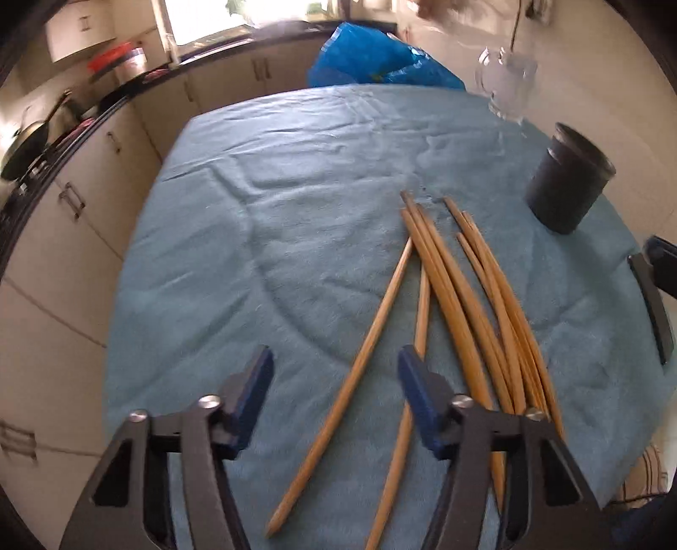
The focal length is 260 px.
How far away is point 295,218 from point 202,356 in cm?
13.1

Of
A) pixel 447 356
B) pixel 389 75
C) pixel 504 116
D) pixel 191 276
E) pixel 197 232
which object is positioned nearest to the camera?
pixel 447 356

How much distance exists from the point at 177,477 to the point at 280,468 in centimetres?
7.3

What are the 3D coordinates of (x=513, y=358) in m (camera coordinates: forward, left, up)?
(0.133, -0.113, -0.048)

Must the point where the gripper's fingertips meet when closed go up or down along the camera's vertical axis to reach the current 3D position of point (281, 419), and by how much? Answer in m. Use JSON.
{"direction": "down", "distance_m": 0.044}

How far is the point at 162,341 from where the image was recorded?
157mm

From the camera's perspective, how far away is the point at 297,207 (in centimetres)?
21.9

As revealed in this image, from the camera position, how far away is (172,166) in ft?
0.918

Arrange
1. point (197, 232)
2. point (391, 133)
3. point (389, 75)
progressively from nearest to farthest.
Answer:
point (197, 232) < point (391, 133) < point (389, 75)

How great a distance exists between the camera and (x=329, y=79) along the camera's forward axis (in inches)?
20.63

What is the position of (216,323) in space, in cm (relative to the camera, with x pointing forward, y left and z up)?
(16.6, 8.3, -2.8)

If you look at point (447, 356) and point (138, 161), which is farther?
point (138, 161)

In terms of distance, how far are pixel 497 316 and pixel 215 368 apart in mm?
191

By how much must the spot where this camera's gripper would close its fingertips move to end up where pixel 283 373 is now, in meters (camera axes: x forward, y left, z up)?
(0.018, 0.032, -0.020)

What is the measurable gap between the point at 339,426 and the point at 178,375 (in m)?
0.111

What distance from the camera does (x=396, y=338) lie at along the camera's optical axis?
0.518ft

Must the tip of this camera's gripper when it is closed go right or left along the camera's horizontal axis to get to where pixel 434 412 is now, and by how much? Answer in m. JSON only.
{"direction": "right", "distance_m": 0.032}

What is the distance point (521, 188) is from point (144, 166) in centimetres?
156.1

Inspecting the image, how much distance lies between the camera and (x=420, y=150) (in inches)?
10.52

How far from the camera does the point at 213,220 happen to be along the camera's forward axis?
0.217 m

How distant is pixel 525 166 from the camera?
10.38 inches

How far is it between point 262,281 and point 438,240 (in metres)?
0.135

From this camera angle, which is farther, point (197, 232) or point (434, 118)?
point (434, 118)

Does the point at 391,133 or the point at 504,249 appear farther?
the point at 391,133

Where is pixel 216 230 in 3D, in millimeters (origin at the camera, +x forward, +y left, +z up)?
(211, 107, 47)

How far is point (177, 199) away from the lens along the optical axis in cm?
24.0

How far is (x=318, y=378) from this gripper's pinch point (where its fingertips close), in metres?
0.029
